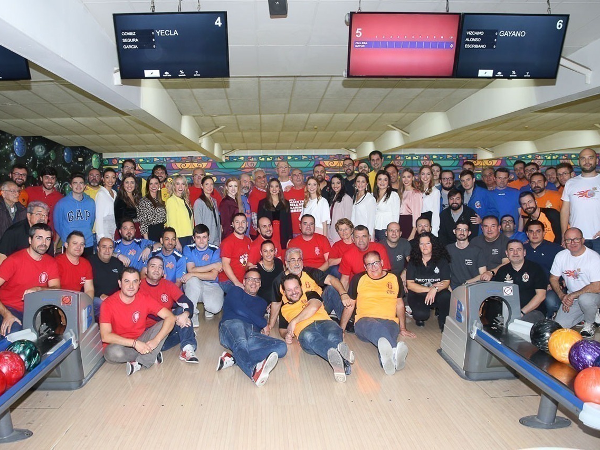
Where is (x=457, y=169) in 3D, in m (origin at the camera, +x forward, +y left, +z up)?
(11.31, -4.05, 1.43)

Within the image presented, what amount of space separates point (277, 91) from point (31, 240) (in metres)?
3.29

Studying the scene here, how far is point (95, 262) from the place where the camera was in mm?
3198

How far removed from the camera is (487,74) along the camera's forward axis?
9.54 feet

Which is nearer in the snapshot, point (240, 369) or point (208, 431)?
point (208, 431)

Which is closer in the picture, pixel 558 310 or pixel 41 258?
pixel 41 258

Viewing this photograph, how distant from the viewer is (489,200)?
4125 millimetres

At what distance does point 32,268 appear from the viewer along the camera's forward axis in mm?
2687

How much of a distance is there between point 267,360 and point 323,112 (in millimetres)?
4700

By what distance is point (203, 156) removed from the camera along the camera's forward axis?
34.4 feet

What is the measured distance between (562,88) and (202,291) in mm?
3631

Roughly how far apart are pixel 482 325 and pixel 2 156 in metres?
8.04

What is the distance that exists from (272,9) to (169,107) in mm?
3192

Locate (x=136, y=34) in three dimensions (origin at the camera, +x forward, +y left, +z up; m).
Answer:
(2.71, 1.01, 1.18)

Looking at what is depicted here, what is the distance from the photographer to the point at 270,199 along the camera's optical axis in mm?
3900

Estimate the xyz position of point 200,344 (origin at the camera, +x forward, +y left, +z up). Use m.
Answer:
(3.12, 0.70, -0.84)

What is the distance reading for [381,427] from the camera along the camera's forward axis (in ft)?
6.67

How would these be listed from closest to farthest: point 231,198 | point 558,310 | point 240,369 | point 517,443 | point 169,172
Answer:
1. point 517,443
2. point 240,369
3. point 558,310
4. point 231,198
5. point 169,172

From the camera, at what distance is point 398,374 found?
2587 millimetres

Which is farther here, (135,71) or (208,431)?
(135,71)

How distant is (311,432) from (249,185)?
114 inches

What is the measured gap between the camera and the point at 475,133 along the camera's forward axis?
28.2 ft

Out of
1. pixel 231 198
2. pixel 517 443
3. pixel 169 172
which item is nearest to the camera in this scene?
pixel 517 443
